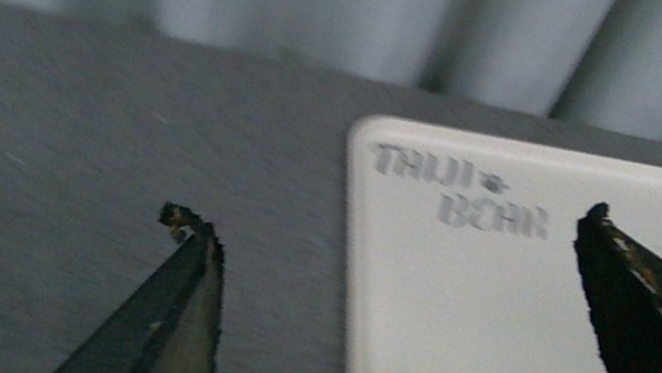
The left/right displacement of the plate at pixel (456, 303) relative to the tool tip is 6.3 centimetres right.
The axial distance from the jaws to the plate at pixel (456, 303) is 18.4 centimetres.
